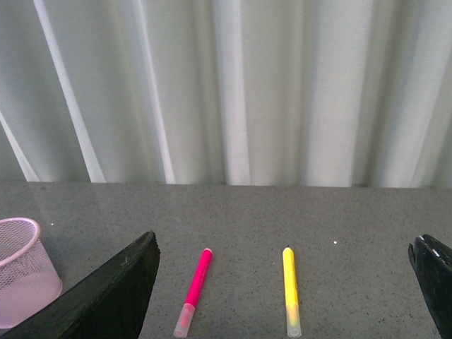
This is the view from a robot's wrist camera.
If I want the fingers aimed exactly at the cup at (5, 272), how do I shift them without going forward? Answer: 285mm to the left and 197mm down
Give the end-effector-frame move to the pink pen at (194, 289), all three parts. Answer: 89mm to the left, 265mm down and 196mm forward
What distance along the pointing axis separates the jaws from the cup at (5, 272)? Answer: 161mm
